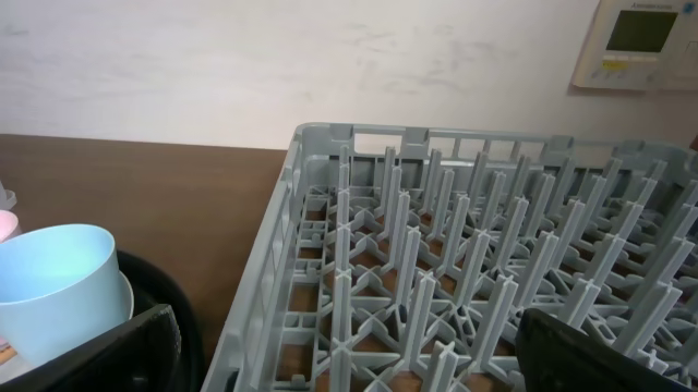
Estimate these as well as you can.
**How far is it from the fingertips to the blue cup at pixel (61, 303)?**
approx 19.9 centimeters

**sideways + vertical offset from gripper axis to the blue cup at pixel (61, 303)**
left by 16.5 centimeters and down by 7.0 centimeters

